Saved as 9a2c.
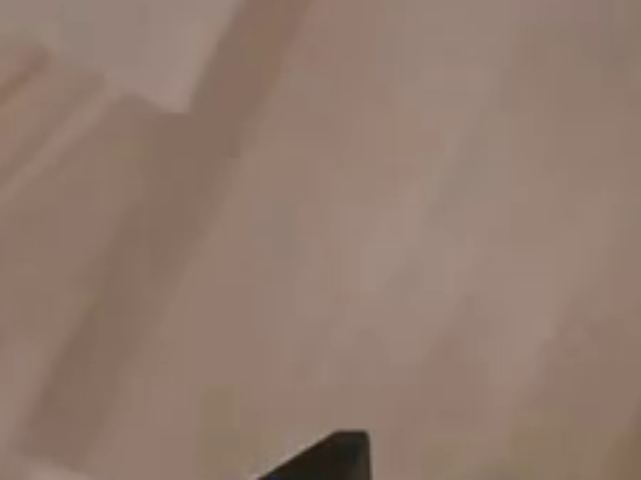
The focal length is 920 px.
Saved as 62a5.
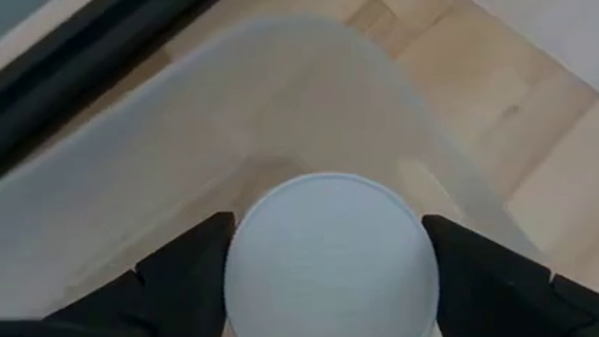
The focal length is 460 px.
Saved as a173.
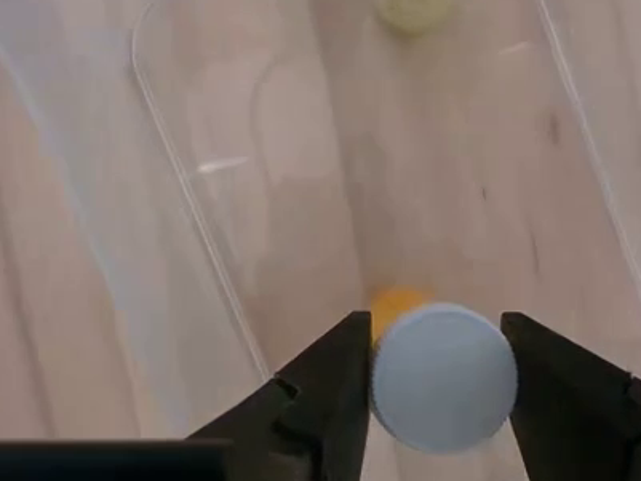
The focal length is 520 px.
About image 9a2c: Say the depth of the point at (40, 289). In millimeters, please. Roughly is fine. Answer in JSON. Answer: {"estimate_mm": 206}
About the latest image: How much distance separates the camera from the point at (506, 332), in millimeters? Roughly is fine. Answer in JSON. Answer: {"estimate_mm": 96}
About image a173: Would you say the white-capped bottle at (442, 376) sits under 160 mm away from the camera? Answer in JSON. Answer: {"estimate": true}
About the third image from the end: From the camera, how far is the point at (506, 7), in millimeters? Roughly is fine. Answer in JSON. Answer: {"estimate_mm": 204}
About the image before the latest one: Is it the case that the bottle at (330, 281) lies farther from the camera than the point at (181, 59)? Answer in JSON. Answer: {"estimate": false}
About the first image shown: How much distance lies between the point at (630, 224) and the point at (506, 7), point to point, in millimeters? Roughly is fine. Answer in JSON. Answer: {"estimate_mm": 56}
